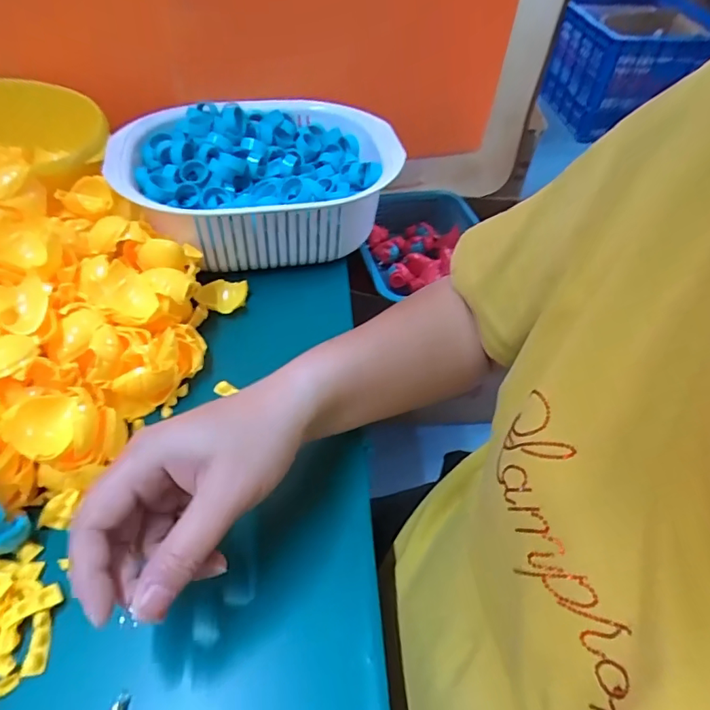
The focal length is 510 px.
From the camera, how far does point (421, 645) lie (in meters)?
0.33

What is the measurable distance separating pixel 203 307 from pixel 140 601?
0.26m

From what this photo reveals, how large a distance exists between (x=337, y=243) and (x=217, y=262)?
0.369 feet

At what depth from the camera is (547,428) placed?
0.24 m

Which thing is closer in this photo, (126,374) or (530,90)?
(126,374)

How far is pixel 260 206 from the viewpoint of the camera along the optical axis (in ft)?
1.35

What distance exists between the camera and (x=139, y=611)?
0.725 ft

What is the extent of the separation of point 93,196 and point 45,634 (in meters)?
0.34

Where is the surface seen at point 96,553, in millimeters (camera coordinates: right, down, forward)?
(-114, 87, 223)

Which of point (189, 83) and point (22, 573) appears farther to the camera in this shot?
point (189, 83)

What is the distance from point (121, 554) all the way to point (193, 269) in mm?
235

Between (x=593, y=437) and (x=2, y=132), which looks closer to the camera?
(x=593, y=437)

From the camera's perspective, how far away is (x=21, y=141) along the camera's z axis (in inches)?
23.02

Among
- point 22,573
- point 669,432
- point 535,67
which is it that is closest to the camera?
point 669,432

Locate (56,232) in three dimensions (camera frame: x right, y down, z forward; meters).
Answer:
(-0.223, -0.092, 0.379)

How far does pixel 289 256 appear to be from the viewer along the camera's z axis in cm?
47.7

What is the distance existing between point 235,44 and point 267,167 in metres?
0.12

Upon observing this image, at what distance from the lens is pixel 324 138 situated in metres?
0.54

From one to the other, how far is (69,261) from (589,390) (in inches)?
14.06

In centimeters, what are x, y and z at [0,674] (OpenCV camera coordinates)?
(-18.6, 16.7, 26.6)

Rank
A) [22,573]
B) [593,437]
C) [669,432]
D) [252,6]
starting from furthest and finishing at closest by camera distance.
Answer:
[252,6], [22,573], [593,437], [669,432]

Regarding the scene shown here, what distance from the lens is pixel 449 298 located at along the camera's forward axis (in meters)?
0.38

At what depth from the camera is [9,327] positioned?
333mm
